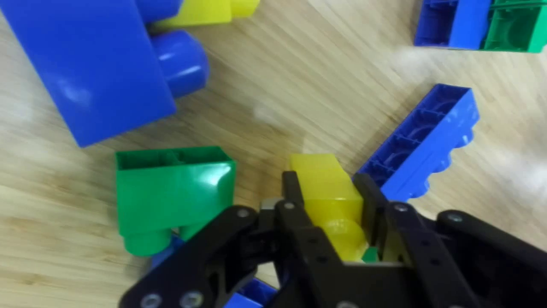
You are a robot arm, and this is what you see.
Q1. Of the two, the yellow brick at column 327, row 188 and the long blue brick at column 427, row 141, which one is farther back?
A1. long blue brick

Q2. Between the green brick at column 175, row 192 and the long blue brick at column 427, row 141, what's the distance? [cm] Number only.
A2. 19.6

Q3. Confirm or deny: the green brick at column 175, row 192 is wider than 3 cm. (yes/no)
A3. yes

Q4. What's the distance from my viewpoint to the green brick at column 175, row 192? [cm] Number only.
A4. 16.7

